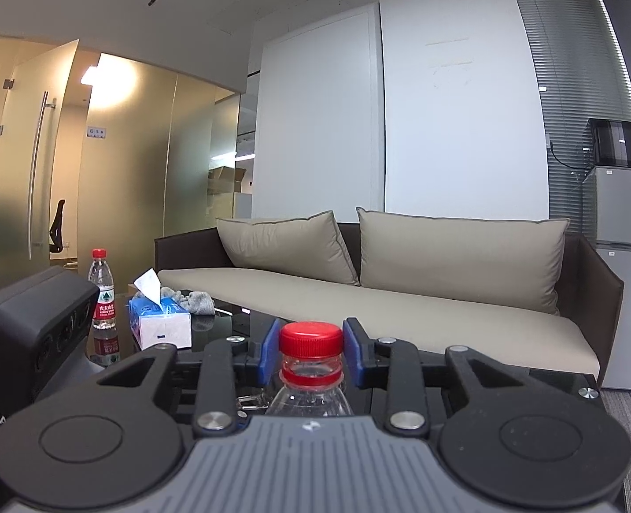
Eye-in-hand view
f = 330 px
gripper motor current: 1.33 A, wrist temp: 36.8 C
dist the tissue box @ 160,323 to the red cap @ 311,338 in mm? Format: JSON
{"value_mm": 562}
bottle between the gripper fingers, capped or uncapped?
capped
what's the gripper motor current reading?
The gripper motor current is 1.33 A.
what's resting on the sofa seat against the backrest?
two cushions
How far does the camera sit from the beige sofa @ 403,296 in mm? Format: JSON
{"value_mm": 1246}
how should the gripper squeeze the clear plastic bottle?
gently, so it doesn't crush
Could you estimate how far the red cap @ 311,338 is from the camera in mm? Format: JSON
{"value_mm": 130}
